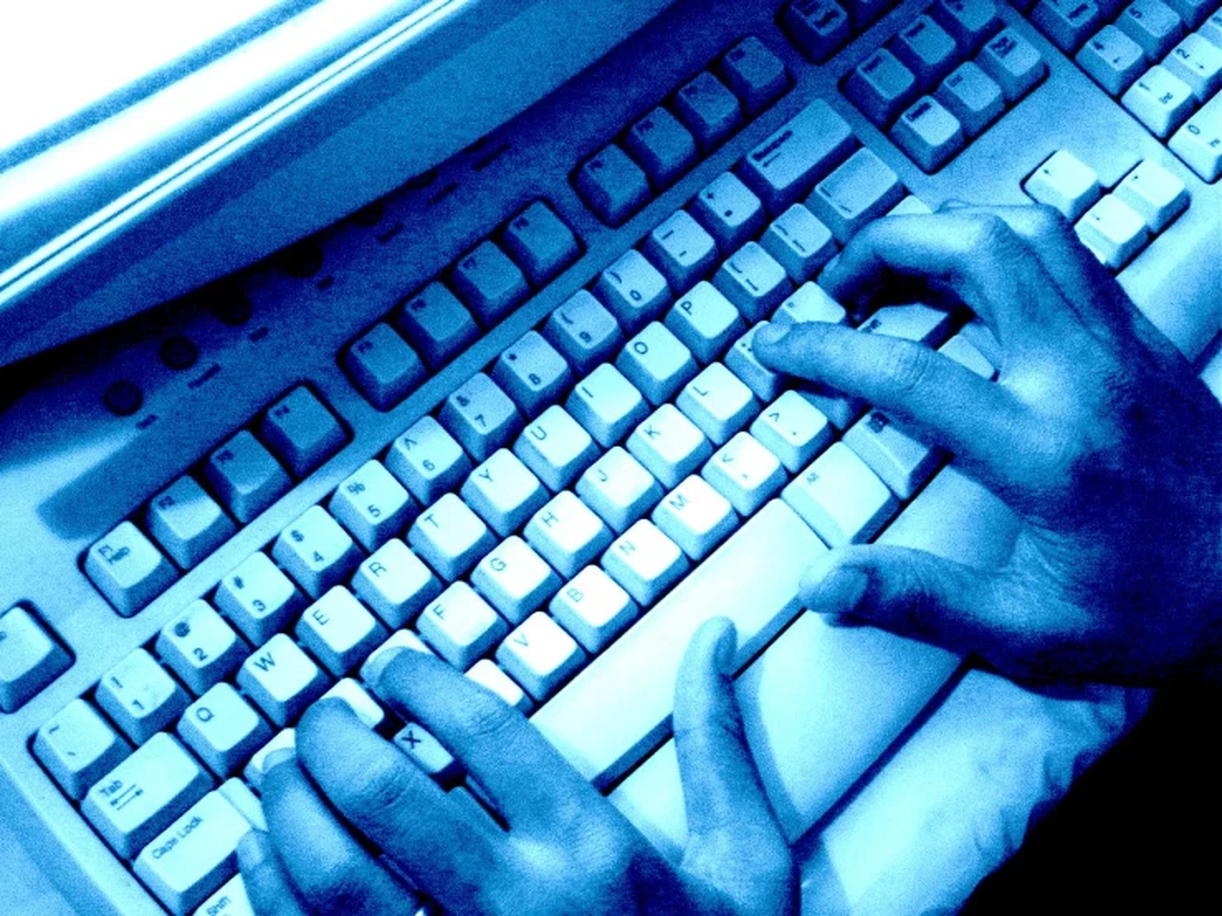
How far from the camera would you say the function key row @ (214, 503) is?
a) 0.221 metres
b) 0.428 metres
b) 0.428 metres
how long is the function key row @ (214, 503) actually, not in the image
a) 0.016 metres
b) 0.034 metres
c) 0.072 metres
c) 0.072 metres
